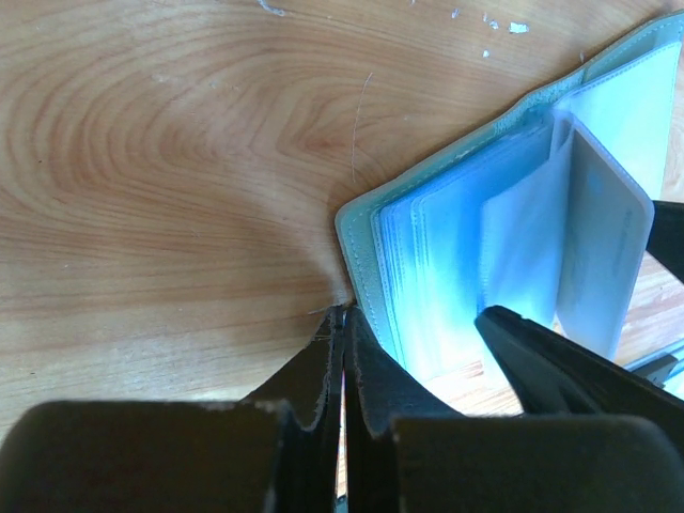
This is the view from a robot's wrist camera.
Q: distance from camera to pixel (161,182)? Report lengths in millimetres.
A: roughly 100 millimetres
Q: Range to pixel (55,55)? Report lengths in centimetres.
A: roughly 7.9 centimetres
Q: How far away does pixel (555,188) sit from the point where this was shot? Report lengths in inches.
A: roughly 6.4 inches
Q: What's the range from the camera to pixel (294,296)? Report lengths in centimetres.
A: roughly 13.9 centimetres
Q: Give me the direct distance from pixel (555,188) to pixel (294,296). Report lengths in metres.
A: roughly 0.100 metres
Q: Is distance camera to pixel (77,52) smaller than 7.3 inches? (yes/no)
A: yes
